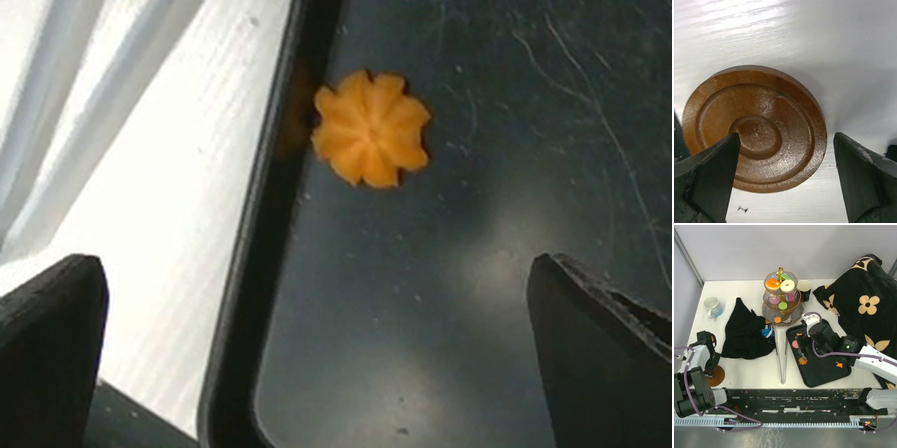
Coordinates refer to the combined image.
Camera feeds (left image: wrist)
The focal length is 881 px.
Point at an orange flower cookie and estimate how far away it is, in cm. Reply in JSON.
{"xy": [370, 128], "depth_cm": 31.6}
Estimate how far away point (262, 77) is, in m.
0.331
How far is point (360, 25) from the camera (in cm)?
32.4
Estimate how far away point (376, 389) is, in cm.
33.4
